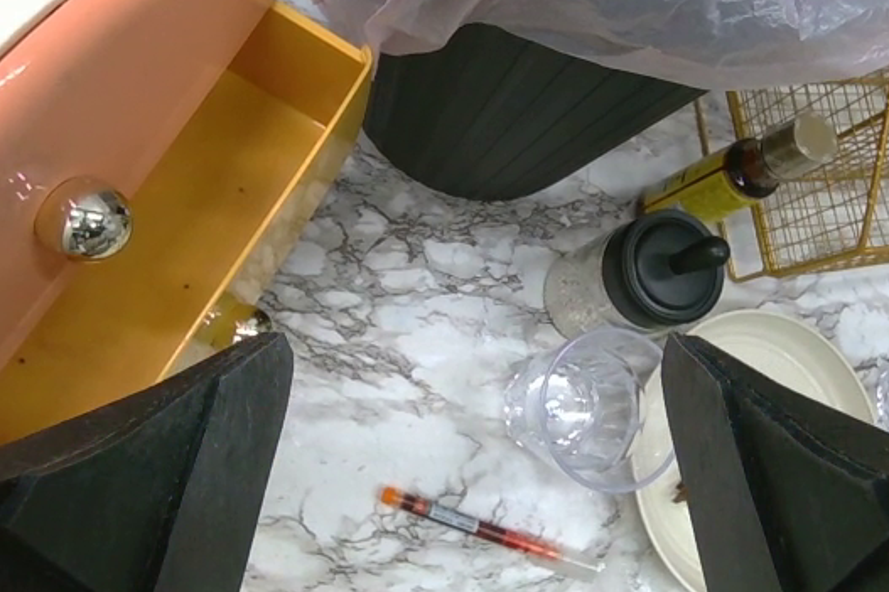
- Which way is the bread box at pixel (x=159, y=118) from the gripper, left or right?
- Left
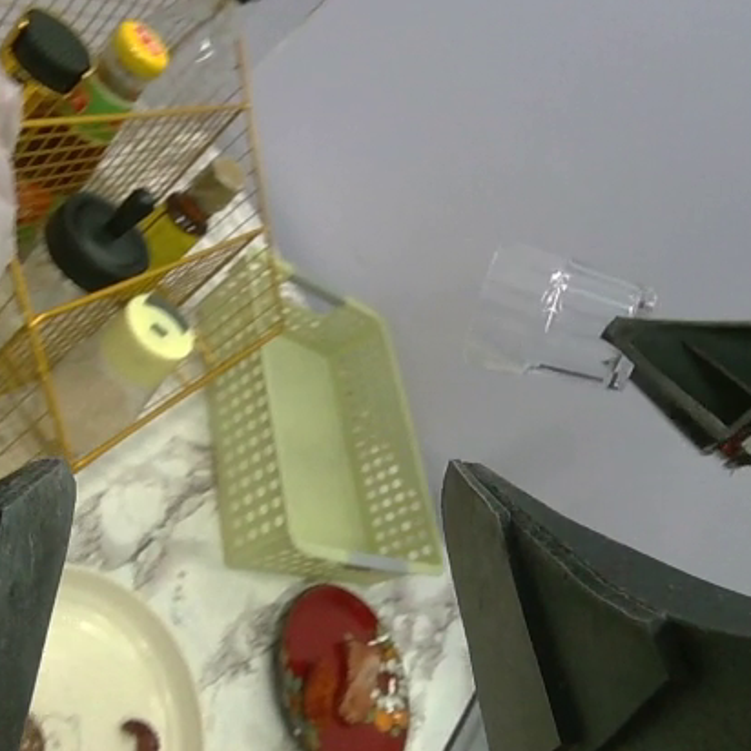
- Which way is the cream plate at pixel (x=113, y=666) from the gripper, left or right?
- Left
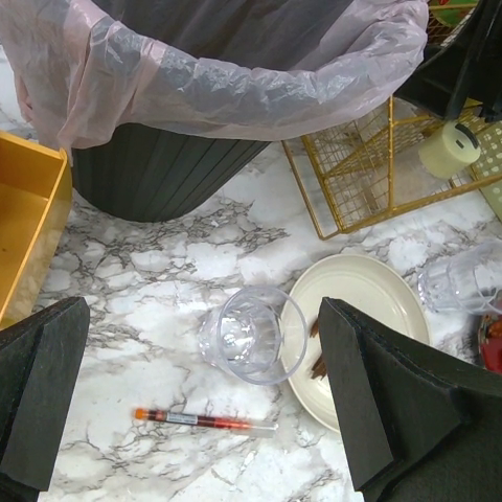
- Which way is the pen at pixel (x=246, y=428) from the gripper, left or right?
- Right
